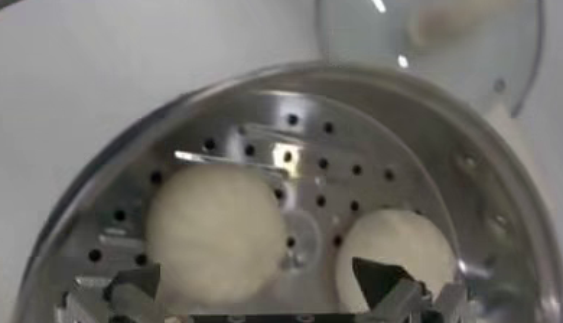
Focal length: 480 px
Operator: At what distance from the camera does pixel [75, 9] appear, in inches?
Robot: 14.7 inches
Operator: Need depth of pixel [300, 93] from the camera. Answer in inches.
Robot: 11.4 inches
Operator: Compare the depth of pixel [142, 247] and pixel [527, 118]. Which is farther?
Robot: pixel [527, 118]
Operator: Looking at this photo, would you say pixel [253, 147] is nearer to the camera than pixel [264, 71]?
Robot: no
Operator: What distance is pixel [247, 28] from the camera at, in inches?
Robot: 17.2 inches
